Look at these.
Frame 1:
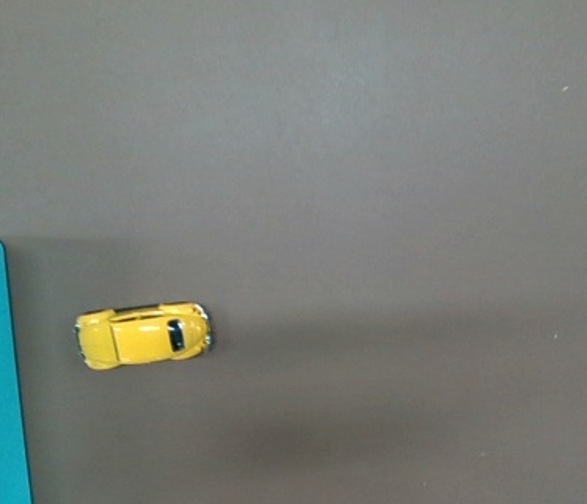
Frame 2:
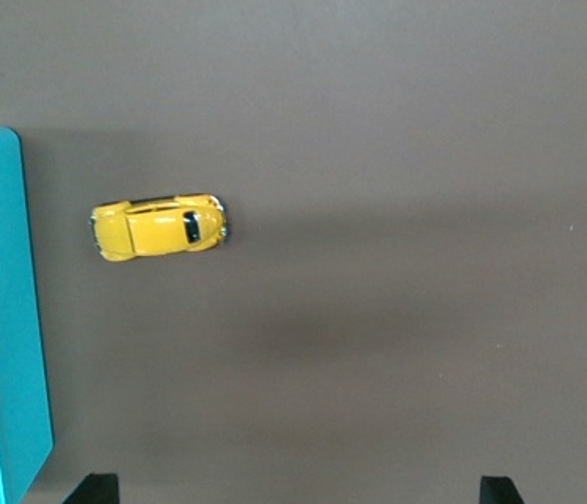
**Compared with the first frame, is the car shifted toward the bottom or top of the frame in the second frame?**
top

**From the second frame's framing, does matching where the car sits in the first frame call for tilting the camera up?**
yes

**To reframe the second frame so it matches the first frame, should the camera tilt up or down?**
up

